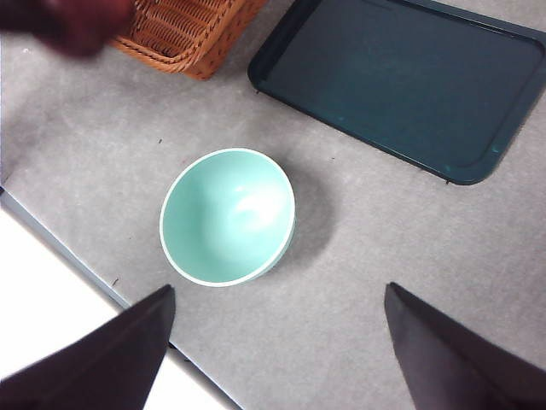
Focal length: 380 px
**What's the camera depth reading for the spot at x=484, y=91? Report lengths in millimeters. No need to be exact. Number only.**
347

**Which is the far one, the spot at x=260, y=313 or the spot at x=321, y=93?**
spot at x=321, y=93

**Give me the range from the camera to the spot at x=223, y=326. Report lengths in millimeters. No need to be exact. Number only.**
346

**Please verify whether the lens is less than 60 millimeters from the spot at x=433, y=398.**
No.

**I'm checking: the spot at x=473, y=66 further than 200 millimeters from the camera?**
Yes.

